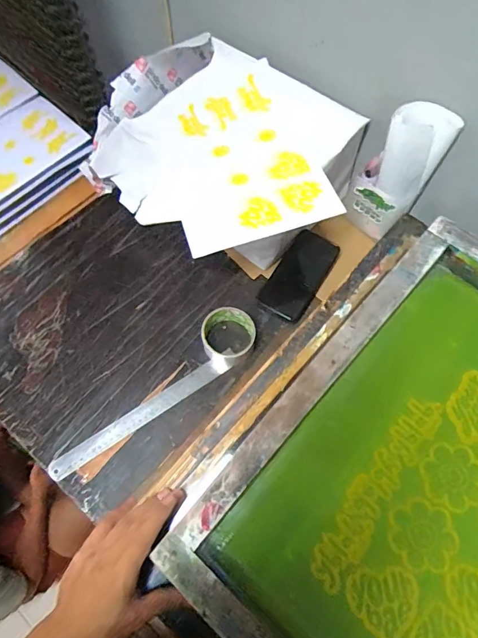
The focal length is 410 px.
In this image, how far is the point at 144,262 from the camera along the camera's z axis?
743 mm

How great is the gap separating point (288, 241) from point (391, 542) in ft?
1.52

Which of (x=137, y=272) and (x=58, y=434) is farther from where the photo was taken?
(x=137, y=272)

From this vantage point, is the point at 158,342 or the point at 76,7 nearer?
the point at 158,342

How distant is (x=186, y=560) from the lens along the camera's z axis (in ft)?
1.25

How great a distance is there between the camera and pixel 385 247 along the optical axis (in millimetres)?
561

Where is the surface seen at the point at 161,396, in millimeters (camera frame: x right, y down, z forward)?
(-121, 121, 637)

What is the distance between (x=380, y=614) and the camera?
15.66 inches

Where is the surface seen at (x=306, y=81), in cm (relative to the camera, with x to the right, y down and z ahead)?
(11.1, -39.3, 70.1)

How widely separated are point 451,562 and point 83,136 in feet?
3.40

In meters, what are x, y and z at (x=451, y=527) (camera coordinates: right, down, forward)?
(0.221, 0.218, 0.429)

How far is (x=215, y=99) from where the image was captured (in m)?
0.70

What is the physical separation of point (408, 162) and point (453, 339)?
10.31 inches

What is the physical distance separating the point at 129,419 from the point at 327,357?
0.33m

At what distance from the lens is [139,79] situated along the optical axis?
2.357ft

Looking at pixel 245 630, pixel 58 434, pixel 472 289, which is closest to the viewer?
pixel 245 630

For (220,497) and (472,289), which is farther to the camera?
(472,289)

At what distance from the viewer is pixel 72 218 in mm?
784

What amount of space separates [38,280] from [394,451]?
63.0 centimetres

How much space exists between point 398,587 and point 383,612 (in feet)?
0.09

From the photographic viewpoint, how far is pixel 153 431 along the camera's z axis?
0.62 meters

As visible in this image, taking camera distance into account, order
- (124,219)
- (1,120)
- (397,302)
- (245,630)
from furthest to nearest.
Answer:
(1,120) > (124,219) > (397,302) > (245,630)

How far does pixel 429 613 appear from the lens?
15.74 inches
